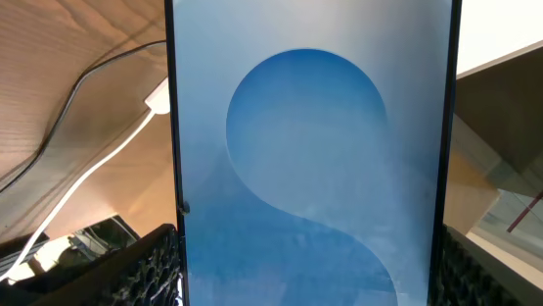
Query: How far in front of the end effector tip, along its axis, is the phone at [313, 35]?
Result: 1.3 cm.
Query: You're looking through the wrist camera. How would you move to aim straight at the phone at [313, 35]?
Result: 0.2 cm to the right, 5.8 cm up.
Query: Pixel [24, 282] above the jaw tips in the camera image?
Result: No.
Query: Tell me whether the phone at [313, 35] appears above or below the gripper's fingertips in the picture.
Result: Above.
